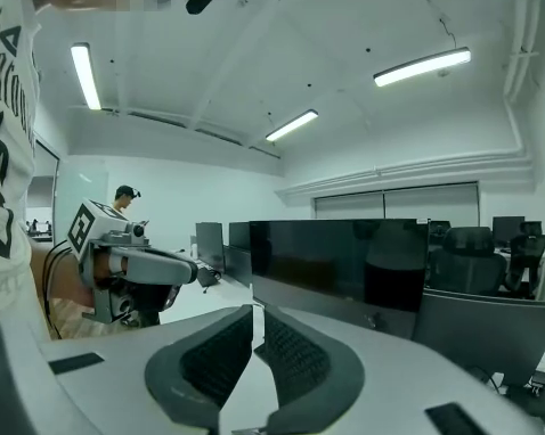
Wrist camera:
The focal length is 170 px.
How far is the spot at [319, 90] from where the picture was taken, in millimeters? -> Roughly 2596 millimeters from the viewpoint.
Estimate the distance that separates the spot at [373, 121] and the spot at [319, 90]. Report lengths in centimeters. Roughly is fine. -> roughly 135 centimeters
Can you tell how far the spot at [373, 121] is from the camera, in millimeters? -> 3054 millimeters or so.
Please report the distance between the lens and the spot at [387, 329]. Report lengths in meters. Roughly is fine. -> Roughly 0.33 meters.
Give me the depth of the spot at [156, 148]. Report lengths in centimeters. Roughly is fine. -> Maybe 296 centimeters.
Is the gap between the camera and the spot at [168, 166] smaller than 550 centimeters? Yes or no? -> yes
